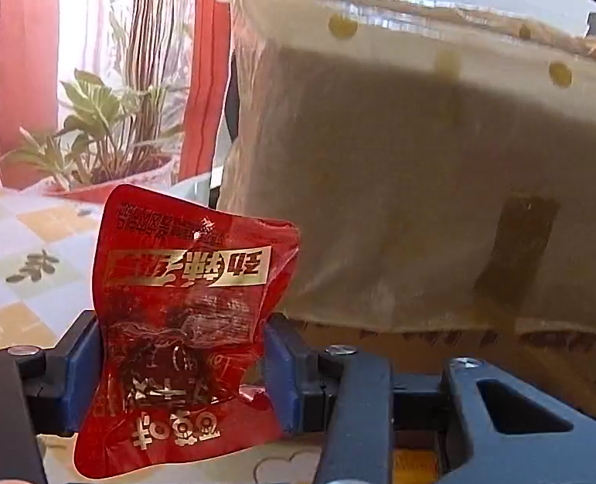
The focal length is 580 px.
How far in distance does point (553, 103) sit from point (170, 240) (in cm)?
15.7

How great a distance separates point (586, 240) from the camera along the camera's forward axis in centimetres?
24.7

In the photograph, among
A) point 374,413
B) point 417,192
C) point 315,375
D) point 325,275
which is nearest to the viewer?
point 374,413

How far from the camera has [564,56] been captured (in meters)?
0.20

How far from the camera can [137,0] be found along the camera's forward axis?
89.7 cm

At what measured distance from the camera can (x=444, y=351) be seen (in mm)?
279

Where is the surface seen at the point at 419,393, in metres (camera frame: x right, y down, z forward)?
(0.023, 0.027, 0.101)

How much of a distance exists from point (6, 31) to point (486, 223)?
0.77 meters

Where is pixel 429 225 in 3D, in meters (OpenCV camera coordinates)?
(0.055, -0.006, 0.239)

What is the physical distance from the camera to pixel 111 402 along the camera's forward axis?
0.453 feet

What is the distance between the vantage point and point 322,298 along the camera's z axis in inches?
10.09

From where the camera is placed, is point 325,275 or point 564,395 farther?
point 564,395

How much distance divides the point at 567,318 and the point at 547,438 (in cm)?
22.2

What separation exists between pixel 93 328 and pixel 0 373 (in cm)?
4.3

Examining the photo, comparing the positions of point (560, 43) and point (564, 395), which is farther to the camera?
point (560, 43)

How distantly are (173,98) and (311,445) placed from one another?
2.885 ft

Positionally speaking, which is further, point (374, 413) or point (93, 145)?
point (93, 145)

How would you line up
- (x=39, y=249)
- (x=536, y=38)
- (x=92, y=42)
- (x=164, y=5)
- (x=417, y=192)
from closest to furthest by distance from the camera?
(x=417, y=192) → (x=536, y=38) → (x=39, y=249) → (x=92, y=42) → (x=164, y=5)

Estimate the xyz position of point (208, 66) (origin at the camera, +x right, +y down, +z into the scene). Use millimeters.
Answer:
(-171, -345, 1092)

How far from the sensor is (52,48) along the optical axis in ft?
2.67

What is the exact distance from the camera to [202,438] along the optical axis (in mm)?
142

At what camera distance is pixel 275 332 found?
139mm

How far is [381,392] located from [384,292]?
16.3 centimetres
